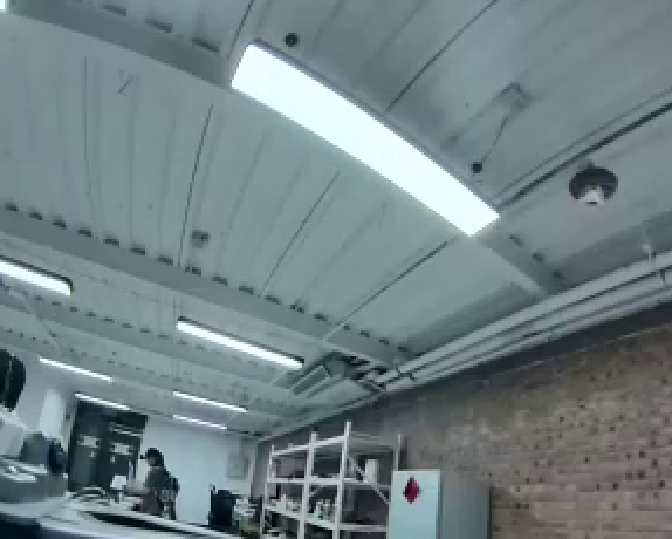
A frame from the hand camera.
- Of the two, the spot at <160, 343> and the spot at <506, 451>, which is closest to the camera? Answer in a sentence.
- Between the spot at <506, 451> and the spot at <160, 343>, the nearer to the camera turns out to be the spot at <506, 451>.
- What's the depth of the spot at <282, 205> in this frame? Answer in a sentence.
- Relative to the camera, the spot at <282, 205> sits at a depth of 2.31m.
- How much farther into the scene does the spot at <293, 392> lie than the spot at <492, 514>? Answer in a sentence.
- Compared with the spot at <492, 514>, the spot at <293, 392> is farther from the lens by 2.68m.
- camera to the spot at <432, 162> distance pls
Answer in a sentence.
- The estimated depth of the spot at <432, 162> from the camera is 1.40m.
